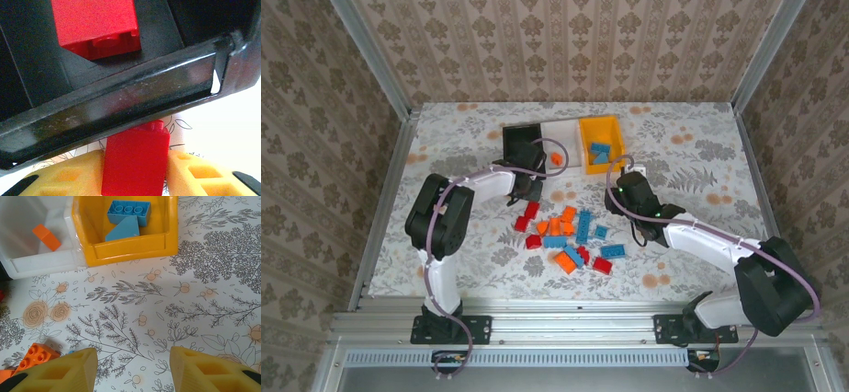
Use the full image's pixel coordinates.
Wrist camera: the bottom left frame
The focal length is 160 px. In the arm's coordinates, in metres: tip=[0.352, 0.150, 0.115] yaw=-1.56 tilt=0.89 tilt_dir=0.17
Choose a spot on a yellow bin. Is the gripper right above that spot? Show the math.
Yellow bin: pixel (130, 247)
Spot straight below the gripper: (150, 360)
Error right in the picture ≈ -0.012 m
Error up in the picture ≈ 0.130 m
Picture right, in the arm's axes = (cos(yaw), sin(yaw)) = (cos(-1.56), sin(-1.56)) = (0.011, -1.000)
Picture up, in the arm's axes = (-sin(yaw), cos(yaw)) = (1.000, 0.011)
Move = error right × picture right + error up × picture up = -0.012 × (0.011, -1.000) + 0.130 × (1.000, 0.011) = (0.130, 0.013) m
Goal = tip + move = (0.352, 0.150) + (0.130, 0.013) = (0.482, 0.163) m
Distance to move = √(0.130² + 0.013²) = 0.131 m
Lined up (within 0.02 m)? 0.131 ≥ 0.02, so no
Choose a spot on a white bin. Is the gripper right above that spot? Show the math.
White bin: pixel (40, 263)
Spot straight below the gripper: (150, 360)
Error right in the picture ≈ -0.135 m
Error up in the picture ≈ 0.123 m
Picture right, in the arm's axes = (cos(yaw), sin(yaw)) = (cos(-1.56), sin(-1.56)) = (0.011, -1.000)
Picture up, in the arm's axes = (-sin(yaw), cos(yaw)) = (1.000, 0.011)
Move = error right × picture right + error up × picture up = -0.135 × (0.011, -1.000) + 0.123 × (1.000, 0.011) = (0.122, 0.136) m
Goal = tip + move = (0.352, 0.150) + (0.122, 0.136) = (0.474, 0.286) m
Distance to move = √(0.122² + 0.136²) = 0.183 m
Lined up (within 0.02 m)? 0.183 ≥ 0.02, so no
